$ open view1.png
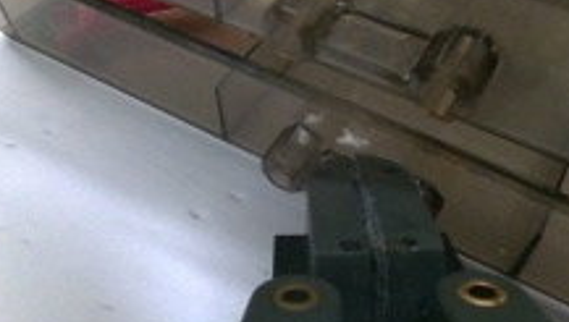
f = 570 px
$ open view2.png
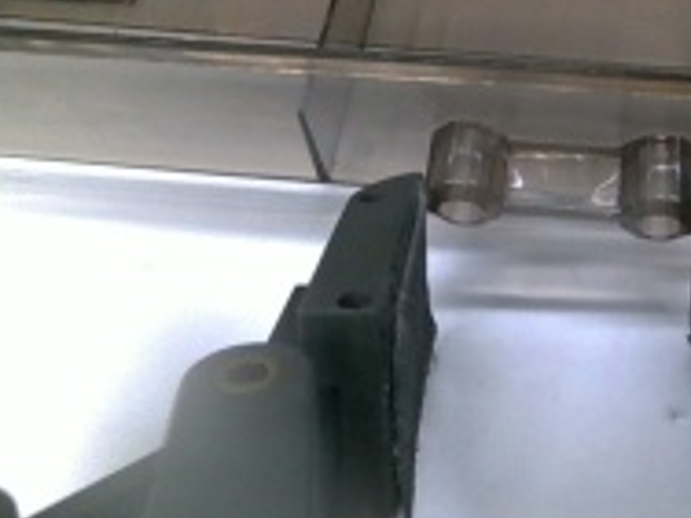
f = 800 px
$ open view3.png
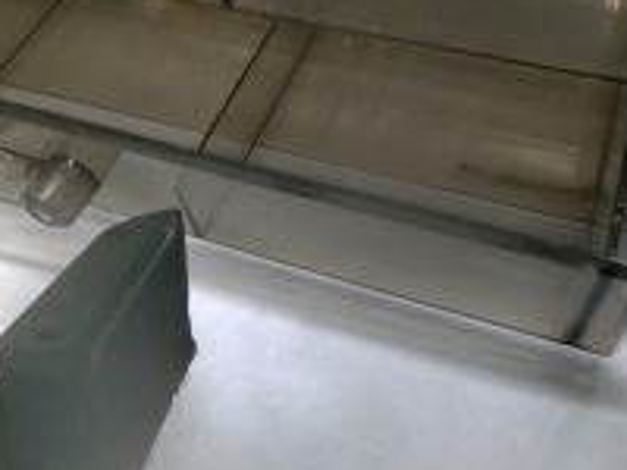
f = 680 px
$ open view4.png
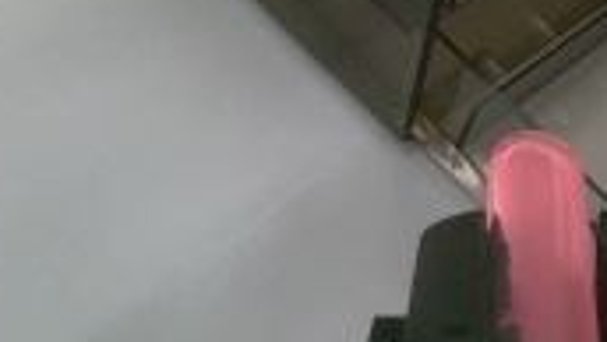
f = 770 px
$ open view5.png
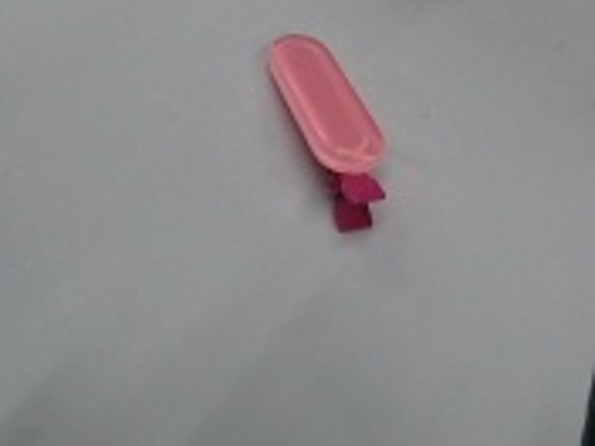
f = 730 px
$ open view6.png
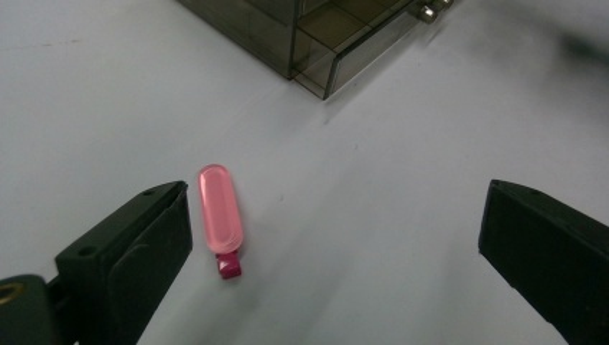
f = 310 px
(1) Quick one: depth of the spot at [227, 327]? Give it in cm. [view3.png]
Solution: I'd say 12.9 centimeters.
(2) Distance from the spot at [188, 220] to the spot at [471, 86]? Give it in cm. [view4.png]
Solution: Somewhere around 6.6 centimeters.
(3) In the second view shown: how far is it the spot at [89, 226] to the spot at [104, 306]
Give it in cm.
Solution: They're about 1.5 centimeters apart.
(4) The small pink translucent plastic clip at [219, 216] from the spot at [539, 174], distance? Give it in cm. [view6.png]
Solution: Roughly 17.8 centimeters.
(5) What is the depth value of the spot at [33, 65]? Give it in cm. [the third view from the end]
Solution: Estimated at 18.7 centimeters.
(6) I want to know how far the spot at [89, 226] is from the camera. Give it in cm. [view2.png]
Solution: Close to 13.2 centimeters.
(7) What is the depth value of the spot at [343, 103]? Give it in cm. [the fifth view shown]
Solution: Somewhere near 16.7 centimeters.
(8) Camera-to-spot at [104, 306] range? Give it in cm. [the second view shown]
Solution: Estimated at 12.5 centimeters.
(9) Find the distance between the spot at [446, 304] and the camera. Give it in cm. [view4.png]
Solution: It's 7.8 centimeters away.
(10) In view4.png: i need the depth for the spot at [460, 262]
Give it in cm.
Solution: Close to 8.6 centimeters.
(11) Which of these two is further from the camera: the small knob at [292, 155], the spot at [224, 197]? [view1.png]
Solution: The spot at [224, 197] is further away.
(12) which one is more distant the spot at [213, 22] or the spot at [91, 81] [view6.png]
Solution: The spot at [213, 22] is the farther one.
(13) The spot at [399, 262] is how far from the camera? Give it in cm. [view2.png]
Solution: Roughly 7.7 centimeters.
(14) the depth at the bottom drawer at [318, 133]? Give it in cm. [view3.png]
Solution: About 14.8 centimeters from the camera.
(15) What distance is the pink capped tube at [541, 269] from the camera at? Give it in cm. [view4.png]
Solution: Somewhere near 8.9 centimeters.
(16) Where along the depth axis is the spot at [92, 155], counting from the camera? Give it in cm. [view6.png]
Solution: That's 14.7 centimeters.
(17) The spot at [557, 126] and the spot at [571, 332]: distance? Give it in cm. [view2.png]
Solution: My estimate is 3.3 centimeters.
